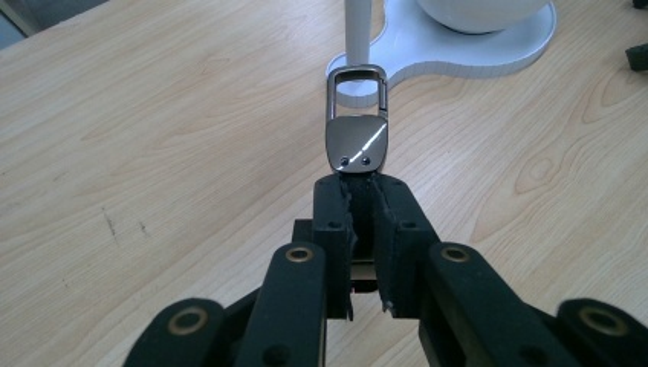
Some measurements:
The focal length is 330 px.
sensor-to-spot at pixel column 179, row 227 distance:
0.257 metres.
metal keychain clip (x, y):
column 356, row 121
